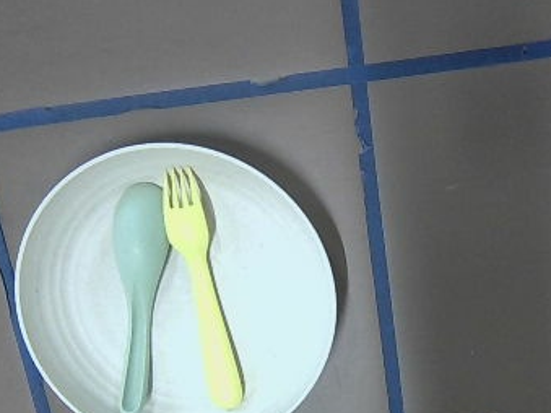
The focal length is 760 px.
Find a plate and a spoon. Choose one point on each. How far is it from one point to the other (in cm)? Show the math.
Plate: at (268, 262), depth ≈ 48.1 cm
Spoon: at (138, 236), depth ≈ 46.0 cm
Gap across the image ≈ 7.7 cm
Depth gap = 48.1 − 46.0 = 2.1 cm
Distance = √(gap across the image² + depth gap²) = √(7.7² + 2.1²) = 8.0 cm
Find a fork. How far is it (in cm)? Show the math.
Location: (182, 195)
Opposite edges: (175, 169), (225, 409)
Span in the image = √((225 − 175)² + (409 − 169)²) = 245 px
True span ≈ 15.6 cm
Distance from the camera = focal length × true span ÷ span in the image = 760 × 15.6 ÷ 245 = 48.4 cm
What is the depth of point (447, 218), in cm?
47.6
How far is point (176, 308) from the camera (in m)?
0.492
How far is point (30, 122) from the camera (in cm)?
46.0
